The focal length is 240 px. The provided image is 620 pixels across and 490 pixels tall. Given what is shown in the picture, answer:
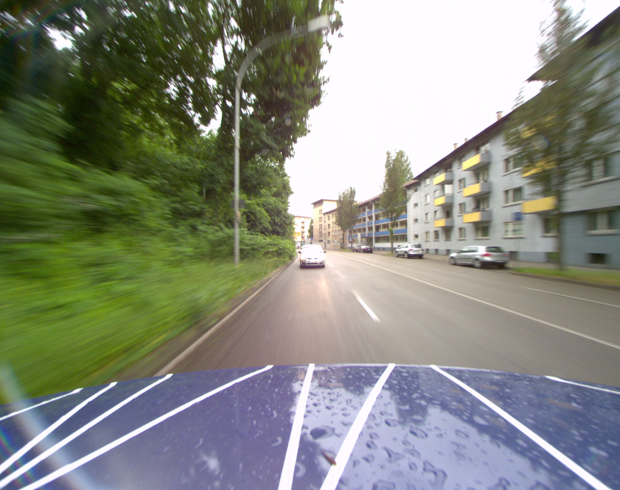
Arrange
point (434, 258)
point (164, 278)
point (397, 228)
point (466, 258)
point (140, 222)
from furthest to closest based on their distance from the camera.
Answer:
point (397, 228) → point (434, 258) → point (466, 258) → point (140, 222) → point (164, 278)

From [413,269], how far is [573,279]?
7675 mm

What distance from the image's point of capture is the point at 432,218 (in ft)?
108

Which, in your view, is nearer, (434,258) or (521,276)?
(521,276)

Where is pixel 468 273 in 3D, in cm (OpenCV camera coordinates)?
(995, 175, 1464)

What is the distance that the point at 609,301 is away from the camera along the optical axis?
7.12 meters

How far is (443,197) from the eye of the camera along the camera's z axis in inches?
1106

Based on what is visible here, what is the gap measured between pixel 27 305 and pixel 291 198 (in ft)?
170

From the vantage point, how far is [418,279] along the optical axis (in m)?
11.5

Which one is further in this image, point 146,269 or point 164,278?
point 146,269

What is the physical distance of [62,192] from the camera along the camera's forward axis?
241 inches

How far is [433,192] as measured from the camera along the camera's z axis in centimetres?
3246

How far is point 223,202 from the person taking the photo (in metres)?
13.7

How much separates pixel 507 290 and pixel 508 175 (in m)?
16.8

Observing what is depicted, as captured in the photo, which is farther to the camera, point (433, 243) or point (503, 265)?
point (433, 243)

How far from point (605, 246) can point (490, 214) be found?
969cm

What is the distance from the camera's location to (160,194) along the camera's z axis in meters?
12.0

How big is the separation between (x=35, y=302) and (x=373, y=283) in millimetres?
10024

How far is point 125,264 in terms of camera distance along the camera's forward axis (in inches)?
229

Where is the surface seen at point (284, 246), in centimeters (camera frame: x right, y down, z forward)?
(-178, 15, 1732)

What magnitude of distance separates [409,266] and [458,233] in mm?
12446

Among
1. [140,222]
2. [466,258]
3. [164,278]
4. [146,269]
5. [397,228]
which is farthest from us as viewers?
[397,228]

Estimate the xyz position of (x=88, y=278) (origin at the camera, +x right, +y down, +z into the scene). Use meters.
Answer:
(-4.90, 0.74, 5.34)
